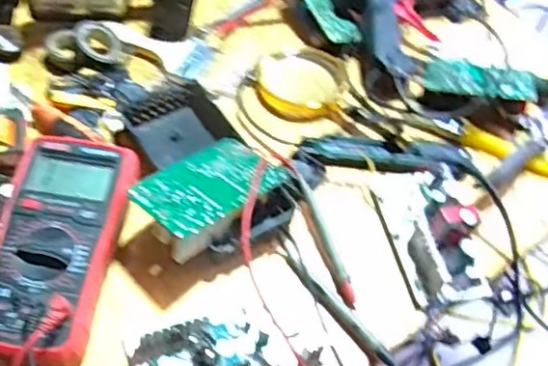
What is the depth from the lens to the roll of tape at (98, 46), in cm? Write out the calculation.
Edge pixels: (75, 43), (122, 43)
True span across the view ≈ 4.7 cm
Span in pixels = 122 - 75 = 47 px
Focal length ≈ 630 px
Distance from the camera = focal length · true span / span in pixels = 630 · 4.7 / 47 = 63.0 cm
